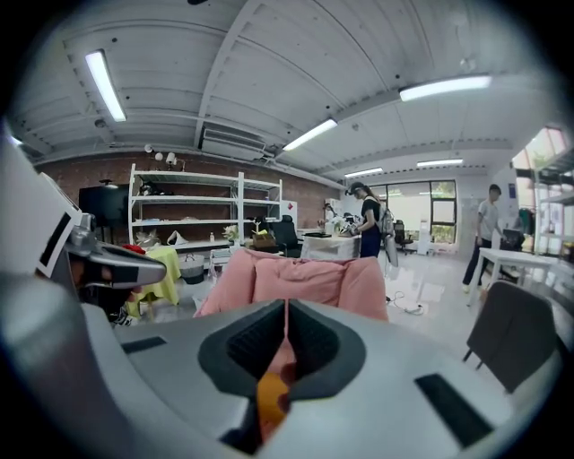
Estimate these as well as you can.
- line length the spot at (278, 233) to the spot at (296, 242) (meters): 0.39
- distance the spot at (225, 133) to the spot at (366, 176) (meters): 4.80
- 3D dist the spot at (301, 261) to the spot at (312, 161) (meters): 4.16
- the spot at (278, 233) distance to camera (meters): 2.56
- estimated depth of the spot at (296, 242) (meters): 2.60
- range to the spot at (301, 261) (meters): 0.57
- the spot at (366, 176) depth value (meters): 4.54
- depth at the spot at (390, 290) (meters): 1.86
